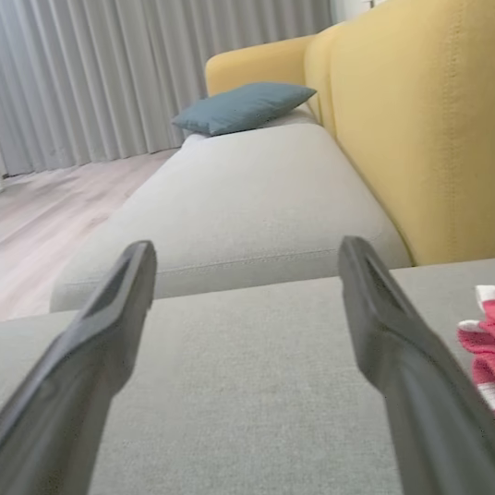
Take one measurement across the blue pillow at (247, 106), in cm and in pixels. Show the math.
Physical size ≈ 51.3 cm
Opposite edges: (183, 128), (305, 87)
Size in the image = √((305 − 183)² + (128 − 87)²) = 129 px
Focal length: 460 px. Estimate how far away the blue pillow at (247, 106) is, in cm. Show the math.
Depth = focal length × physical size ÷ size in the image = 460 × 51.3 ÷ 129 = 182.9 cm
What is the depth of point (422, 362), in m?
0.073
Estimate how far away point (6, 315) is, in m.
1.394
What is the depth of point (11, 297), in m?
1.512
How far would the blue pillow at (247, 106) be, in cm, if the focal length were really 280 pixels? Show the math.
Depth = focal length × physical size ÷ size in the image = 280 × 51.3 ÷ 129 = 111.3 cm
